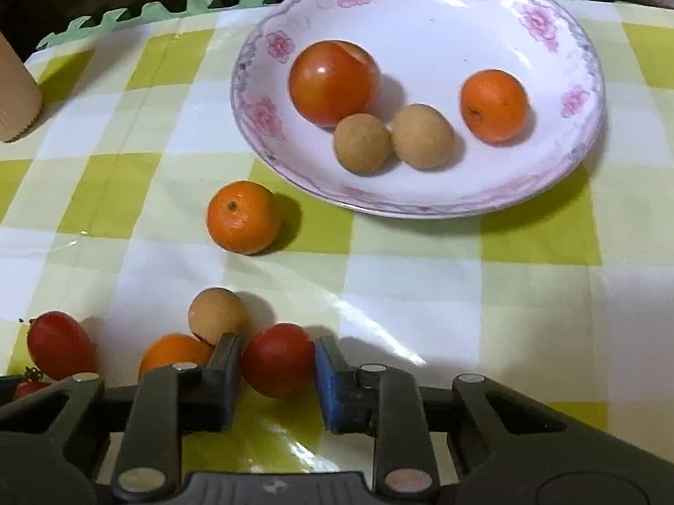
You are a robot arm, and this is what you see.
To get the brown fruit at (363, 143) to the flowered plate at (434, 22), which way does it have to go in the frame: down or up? Up
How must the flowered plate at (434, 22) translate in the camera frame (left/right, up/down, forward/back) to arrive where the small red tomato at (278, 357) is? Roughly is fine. Left 0.09 m, down 0.17 m and back 0.10 m
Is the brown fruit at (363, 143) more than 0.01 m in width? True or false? True
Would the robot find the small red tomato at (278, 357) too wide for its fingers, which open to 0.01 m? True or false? True
